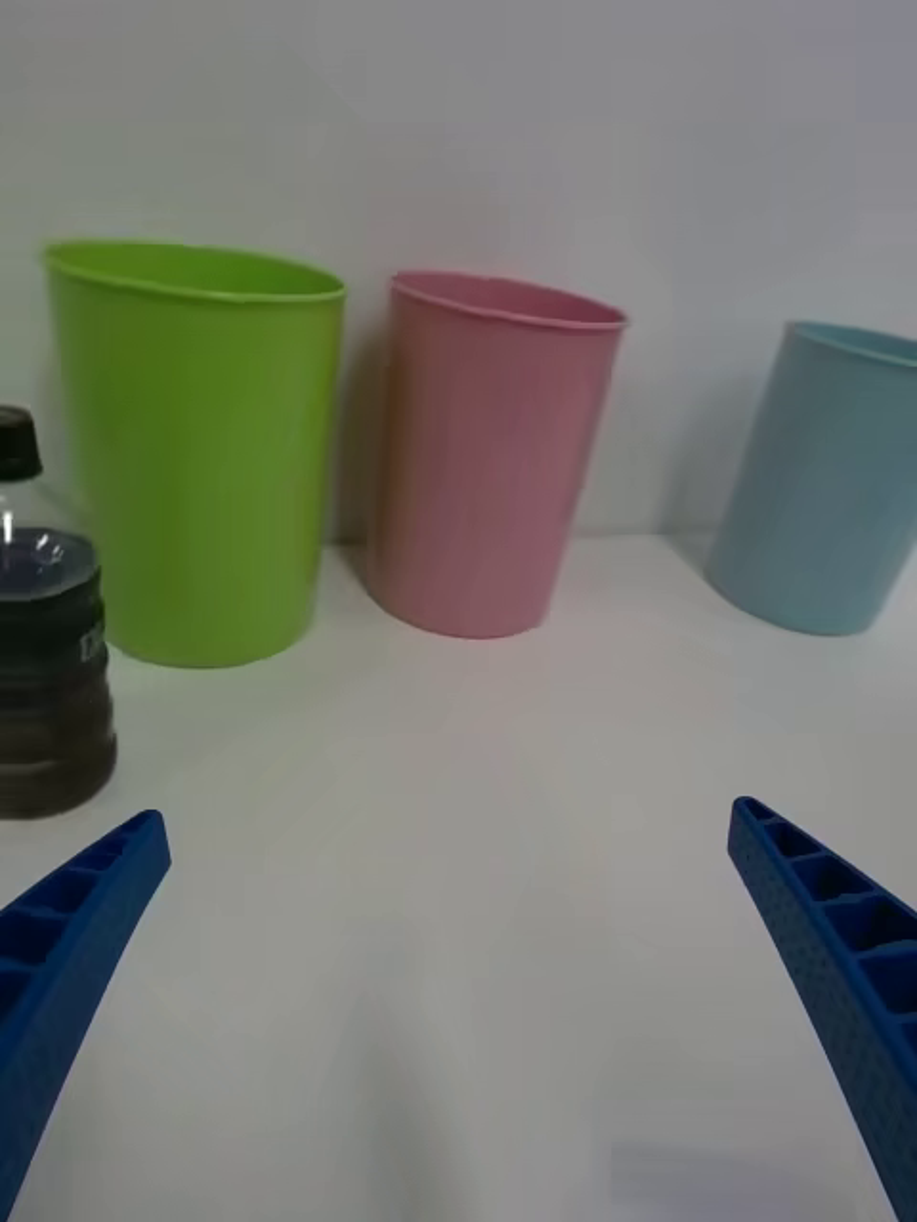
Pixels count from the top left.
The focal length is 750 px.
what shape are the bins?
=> They're round, open-topped cylinders that taper a bit toward the base.
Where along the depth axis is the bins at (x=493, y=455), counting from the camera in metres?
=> 0.476 m.
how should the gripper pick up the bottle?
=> Grip it around the body with moderate force and keep it upright, since it has liquid inside.
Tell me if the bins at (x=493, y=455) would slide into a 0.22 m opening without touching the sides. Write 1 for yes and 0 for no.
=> 1
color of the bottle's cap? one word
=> Black
